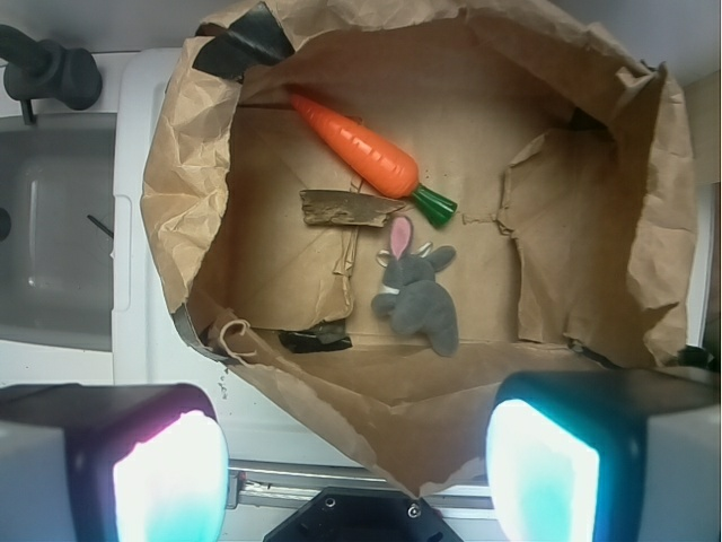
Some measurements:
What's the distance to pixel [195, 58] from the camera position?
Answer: Looks like 14 cm.
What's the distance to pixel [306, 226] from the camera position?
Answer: Looks like 25 cm.
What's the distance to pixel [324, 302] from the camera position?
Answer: Looks like 25 cm.
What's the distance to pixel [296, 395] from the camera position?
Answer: Looks like 13 cm.
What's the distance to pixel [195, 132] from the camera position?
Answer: Looks like 15 cm.
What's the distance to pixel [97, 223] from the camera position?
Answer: Looks like 33 cm.
